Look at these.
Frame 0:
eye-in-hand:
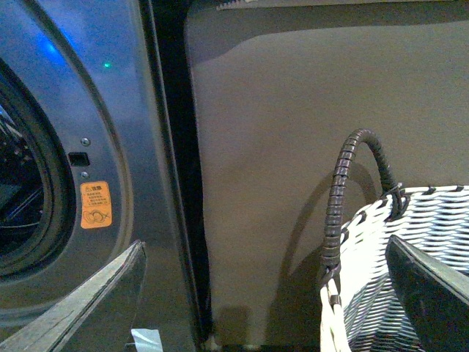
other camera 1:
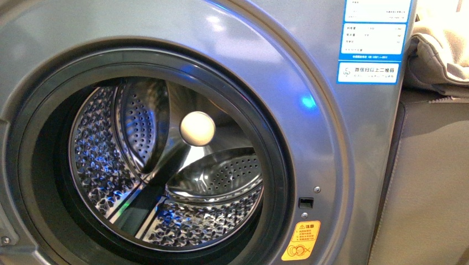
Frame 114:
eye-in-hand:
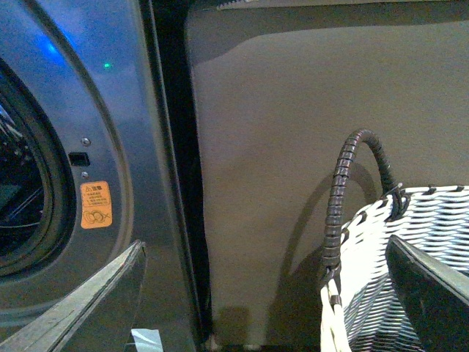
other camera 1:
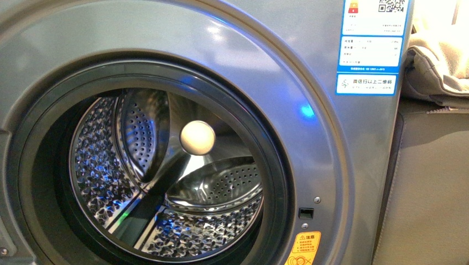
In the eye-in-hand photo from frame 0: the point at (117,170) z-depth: 12.1 in
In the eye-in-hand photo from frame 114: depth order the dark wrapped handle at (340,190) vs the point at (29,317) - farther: The point at (29,317)
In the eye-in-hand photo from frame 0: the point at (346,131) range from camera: 11.8 in
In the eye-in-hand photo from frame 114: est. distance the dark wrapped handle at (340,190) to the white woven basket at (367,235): 4.2 in
